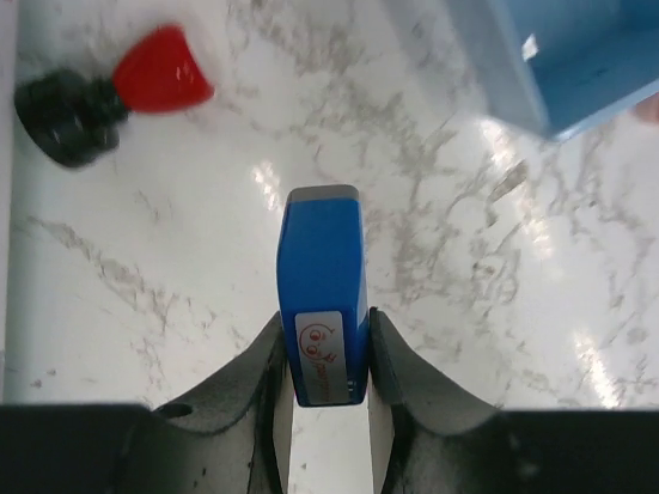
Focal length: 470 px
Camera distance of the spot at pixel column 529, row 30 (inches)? approximately 8.7 inches
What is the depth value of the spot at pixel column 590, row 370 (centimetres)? approximately 29.2 centimetres
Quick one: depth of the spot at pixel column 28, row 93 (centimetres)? approximately 19.4 centimetres
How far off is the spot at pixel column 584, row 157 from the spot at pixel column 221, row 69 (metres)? approximately 0.190 metres
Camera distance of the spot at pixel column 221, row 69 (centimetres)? approximately 22.6 centimetres
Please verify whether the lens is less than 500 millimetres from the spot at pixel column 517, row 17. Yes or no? yes
